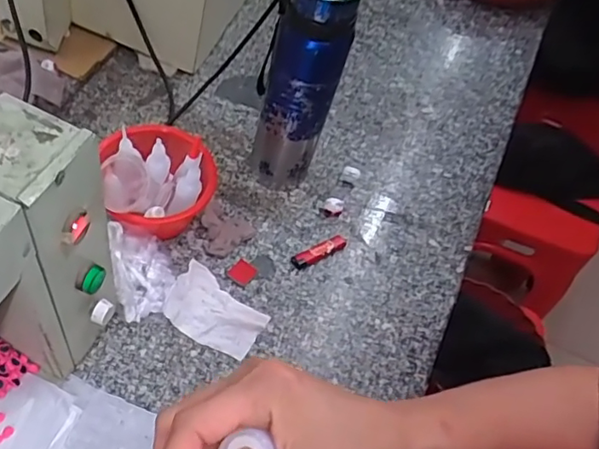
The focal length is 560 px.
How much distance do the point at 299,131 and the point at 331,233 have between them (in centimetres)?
14.1

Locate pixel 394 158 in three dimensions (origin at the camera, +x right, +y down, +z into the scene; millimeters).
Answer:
(130, -90, 871)

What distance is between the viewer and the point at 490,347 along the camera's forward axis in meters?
0.91

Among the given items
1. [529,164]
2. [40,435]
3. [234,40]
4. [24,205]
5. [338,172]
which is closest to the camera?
[24,205]

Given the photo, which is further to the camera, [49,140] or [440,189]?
[440,189]

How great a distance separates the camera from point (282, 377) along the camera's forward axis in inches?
9.03

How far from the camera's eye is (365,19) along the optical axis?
3.463 feet

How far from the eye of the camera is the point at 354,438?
235 mm

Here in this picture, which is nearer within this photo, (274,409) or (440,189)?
(274,409)

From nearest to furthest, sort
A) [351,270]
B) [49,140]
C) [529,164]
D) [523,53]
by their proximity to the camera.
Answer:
[49,140] < [351,270] < [523,53] < [529,164]

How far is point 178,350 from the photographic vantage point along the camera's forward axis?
61.7 cm

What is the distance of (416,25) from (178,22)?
430mm

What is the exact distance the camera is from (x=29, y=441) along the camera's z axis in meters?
0.50

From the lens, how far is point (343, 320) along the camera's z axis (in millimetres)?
690

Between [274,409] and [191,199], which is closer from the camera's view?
[274,409]

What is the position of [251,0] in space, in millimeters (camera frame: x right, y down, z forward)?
(-90, -376, 1030)

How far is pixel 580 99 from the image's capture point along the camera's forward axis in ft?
4.38

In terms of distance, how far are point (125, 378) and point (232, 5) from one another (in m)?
0.81

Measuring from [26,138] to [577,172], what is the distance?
3.798 ft

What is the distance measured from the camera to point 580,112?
1.36 meters

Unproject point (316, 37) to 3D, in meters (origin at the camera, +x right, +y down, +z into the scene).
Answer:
(0.012, -0.184, 0.613)

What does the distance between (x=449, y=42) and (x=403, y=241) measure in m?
0.43

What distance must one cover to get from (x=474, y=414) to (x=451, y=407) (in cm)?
1.1
